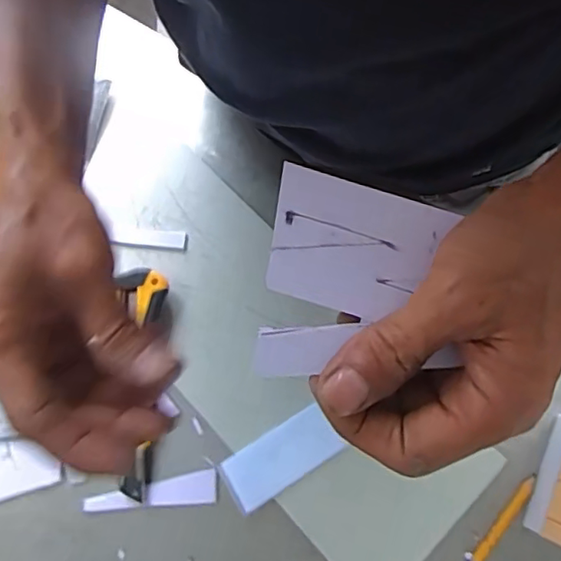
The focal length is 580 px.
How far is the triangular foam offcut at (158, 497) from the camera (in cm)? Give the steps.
Opposite edges: (82, 507), (217, 484)
Physical size ~ 9.9 cm
Size in the image = sqrt((217 - 82)**2 + (507 - 484)**2) = 137 px
Depth = focal length * physical size / size in the image = 580 * 9.9 / 137 = 41.9 cm
